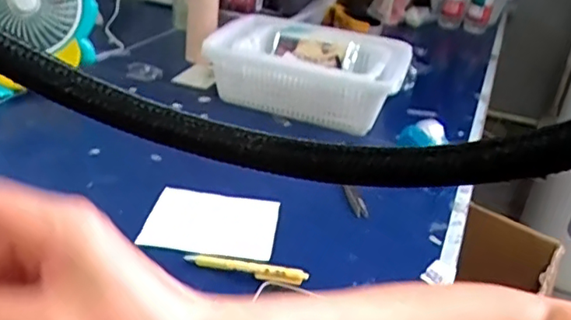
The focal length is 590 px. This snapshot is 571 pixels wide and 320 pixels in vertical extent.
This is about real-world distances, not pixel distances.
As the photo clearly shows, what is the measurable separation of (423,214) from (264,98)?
391mm

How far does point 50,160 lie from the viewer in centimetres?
86.9

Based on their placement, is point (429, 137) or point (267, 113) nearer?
point (429, 137)

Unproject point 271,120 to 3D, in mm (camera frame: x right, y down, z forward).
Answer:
(-25, -71, 1044)

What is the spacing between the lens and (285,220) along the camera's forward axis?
2.501ft

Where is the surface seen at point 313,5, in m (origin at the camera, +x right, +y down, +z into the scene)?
(0.064, -0.362, 1.373)

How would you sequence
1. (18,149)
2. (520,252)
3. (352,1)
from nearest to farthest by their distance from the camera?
(18,149)
(520,252)
(352,1)

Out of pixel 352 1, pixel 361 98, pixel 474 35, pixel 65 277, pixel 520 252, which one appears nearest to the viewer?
pixel 65 277

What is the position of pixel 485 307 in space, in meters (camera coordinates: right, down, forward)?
(0.117, 0.087, 0.345)

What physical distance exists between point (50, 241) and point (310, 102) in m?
0.805

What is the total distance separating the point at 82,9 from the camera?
3.433ft

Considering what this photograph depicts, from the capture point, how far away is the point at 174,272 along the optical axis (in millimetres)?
656

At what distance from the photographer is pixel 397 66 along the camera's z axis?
116.2 centimetres

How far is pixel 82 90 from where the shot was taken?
1.066 metres

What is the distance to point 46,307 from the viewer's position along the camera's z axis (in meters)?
0.239

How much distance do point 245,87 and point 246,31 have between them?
152 millimetres

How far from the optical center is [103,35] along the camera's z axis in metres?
1.432

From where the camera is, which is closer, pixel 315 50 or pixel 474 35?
pixel 315 50

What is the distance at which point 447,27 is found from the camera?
1950 mm

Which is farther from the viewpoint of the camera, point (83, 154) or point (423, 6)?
point (423, 6)

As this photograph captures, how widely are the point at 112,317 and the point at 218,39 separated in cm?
90.5

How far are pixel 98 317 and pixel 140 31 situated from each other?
1657 mm

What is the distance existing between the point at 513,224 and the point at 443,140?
33.1 cm
